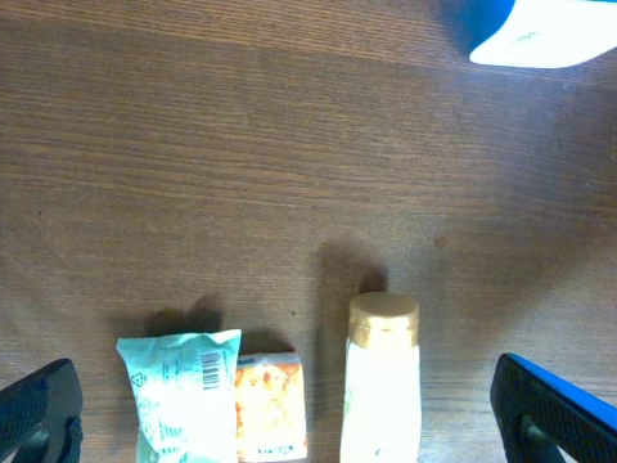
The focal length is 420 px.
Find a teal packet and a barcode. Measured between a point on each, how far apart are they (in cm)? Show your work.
Teal packet: at (180, 365), depth: about 27.1 cm
Barcode: at (208, 358), depth: about 27.6 cm
Difference across the image: about 1.8 cm
Depth difference = 27.6 - 27.1 = 0.5 cm
Distance = sqrt(difference across the image^2 + depth difference^2) = sqrt(1.8^2 + 0.5^2) = 1.9 cm
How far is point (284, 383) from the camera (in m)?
0.290
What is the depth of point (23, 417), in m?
0.075
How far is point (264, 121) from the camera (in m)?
0.287
